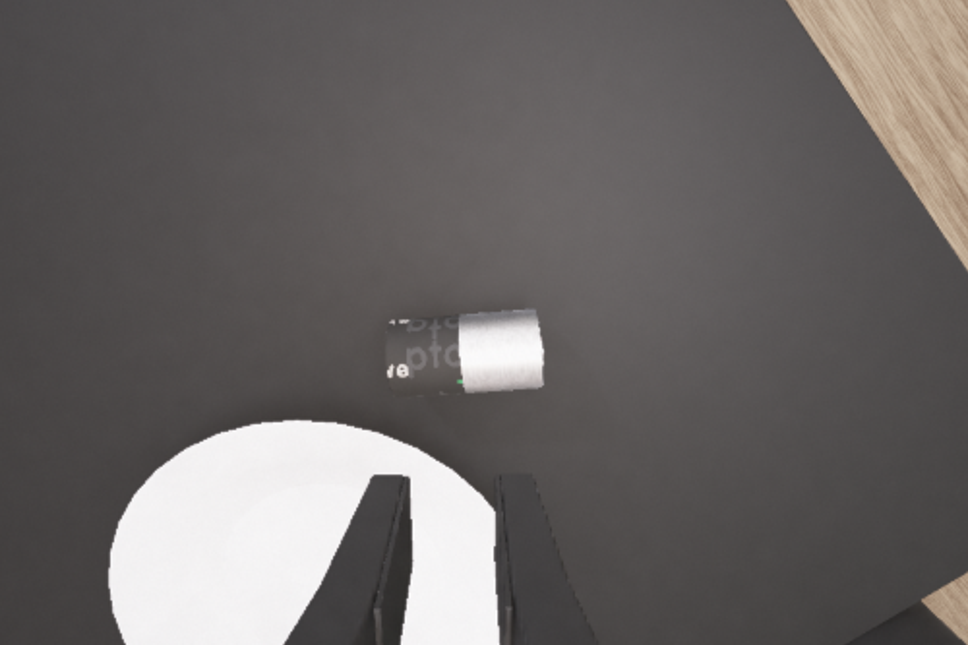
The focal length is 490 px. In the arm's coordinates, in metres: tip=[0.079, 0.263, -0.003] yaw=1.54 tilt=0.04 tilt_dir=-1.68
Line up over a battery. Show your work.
Battery: pixel (463, 353)
Going straight down, the gripper lands at: (471, 361)
Error right in the picture: about -0.003 m
Error up in the picture: about 0.003 m
Picture right, in the arm's axes = (cos(yaw), sin(yaw)) = (cos(1.54), sin(1.54)) = (0.031, 1.000)
Picture up, in the arm's axes = (-sin(yaw), cos(yaw)) = (-1.000, 0.031)
Move = error right * picture right + error up * picture up = -0.003 * (0.031, 1.000) + 0.003 * (-1.000, 0.031) = (-0.003, -0.003) m
Goal = tip + move = (0.079, 0.263) + (-0.003, -0.003) = (0.076, 0.260) m
Length of the move = sqrt((-0.003)^2 + (-0.003)^2) = 0.004 m
Lined up before moving (within 0.02 m)? 0.004 < 0.02, so yes
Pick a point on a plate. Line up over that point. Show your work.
Plate: pixel (266, 554)
Going straight down, the gripper lands at: (471, 361)
Error right in the picture: about -0.107 m
Error up in the picture: about -0.115 m
Picture right, in the arm's axes = (cos(yaw), sin(yaw)) = (cos(1.54), sin(1.54)) = (0.031, 1.000)
Picture up, in the arm's axes = (-sin(yaw), cos(yaw)) = (-1.000, 0.031)
Move = error right * picture right + error up * picture up = -0.107 * (0.031, 1.000) + (-0.115) * (-1.000, 0.031) = (0.112, -0.111) m
Goal = tip + move = (0.079, 0.263) + (0.112, -0.111) = (0.191, 0.152) m
Length of the move = sqrt(0.112^2 + (-0.111)^2) = 0.158 m
Lined up before moving (within 0.02 m)? 0.158 >= 0.02, so no
